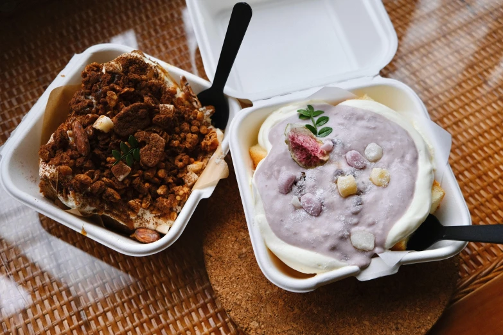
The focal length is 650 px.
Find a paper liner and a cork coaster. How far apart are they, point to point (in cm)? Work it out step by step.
Paper liner: pixel (61, 115), depth ~ 46.7 cm
Cork coaster: pixel (325, 302), depth ~ 44.1 cm
Offset in the image plane ~ 22.8 cm
Depth offset = 46.7 - 44.1 = 2.6 cm
Distance = sqrt(offset in the image plane**2 + depth offset**2) = sqrt(22.8**2 + 2.6**2) = 22.9 cm
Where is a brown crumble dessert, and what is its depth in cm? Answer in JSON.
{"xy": [128, 147], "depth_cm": 44.0}
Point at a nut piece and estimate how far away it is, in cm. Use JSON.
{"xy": [81, 139], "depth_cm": 42.8}
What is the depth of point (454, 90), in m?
0.522
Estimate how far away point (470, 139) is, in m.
0.503
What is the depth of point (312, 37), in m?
0.525
